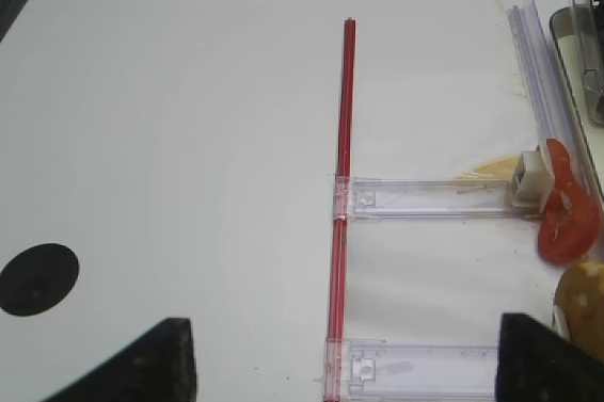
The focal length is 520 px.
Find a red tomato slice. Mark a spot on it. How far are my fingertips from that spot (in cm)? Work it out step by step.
Where the fingertips would meet: pixel (347, 352), depth ~ 12.1 cm
Red tomato slice: pixel (570, 226), depth ~ 34.8 cm
Ahead = object depth - fingertip depth = 34.8 - 12.1 = 22.7 cm
Right of the fingertips ~ 15.0 cm
Down from the fingertips ~ -3.1 cm
Straight-line distance = sqrt(ahead**2 + right**2 + down**2) = sqrt(22.7**2 + 15.0**2 + (-3.1)**2) = 27.4 cm
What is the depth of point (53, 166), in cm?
44.9
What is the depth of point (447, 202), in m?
0.40
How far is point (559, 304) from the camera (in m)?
0.30
